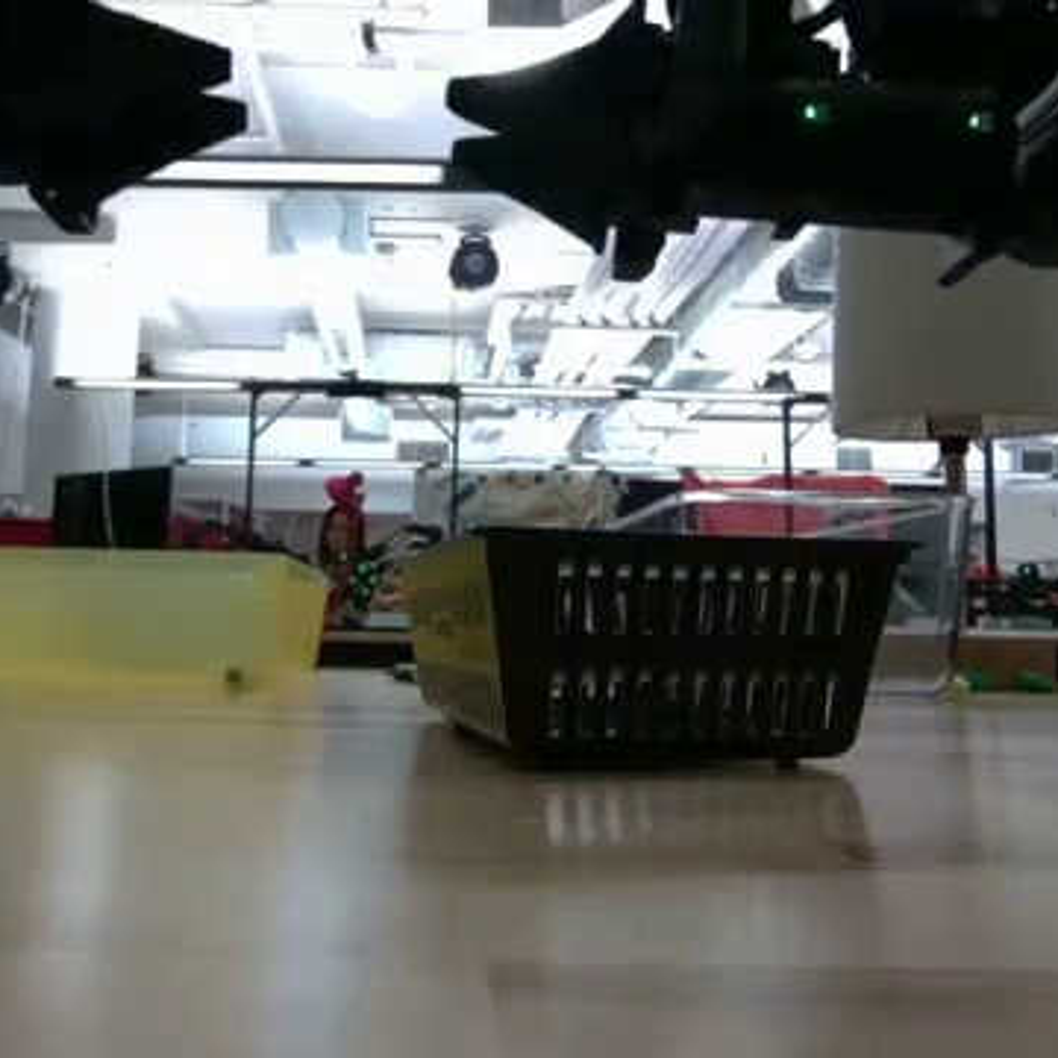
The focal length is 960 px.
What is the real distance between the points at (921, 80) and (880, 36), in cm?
3.6
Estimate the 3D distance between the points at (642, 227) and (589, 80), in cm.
11.7
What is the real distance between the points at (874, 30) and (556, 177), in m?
0.133
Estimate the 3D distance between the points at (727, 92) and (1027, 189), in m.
0.159
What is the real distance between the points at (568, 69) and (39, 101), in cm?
18.8
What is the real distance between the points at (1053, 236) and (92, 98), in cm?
36.5
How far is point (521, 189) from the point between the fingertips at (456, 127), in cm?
3.9
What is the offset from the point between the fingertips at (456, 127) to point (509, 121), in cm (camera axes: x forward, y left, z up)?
-3.4, -1.9, -1.2
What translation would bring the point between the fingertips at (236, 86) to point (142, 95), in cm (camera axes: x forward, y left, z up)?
-2.7, 2.8, -1.5
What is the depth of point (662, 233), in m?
0.440
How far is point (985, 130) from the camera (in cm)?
34.9
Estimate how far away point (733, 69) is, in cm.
29.5
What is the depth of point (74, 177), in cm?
38.3
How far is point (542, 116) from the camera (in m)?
0.358
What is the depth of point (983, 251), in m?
0.356
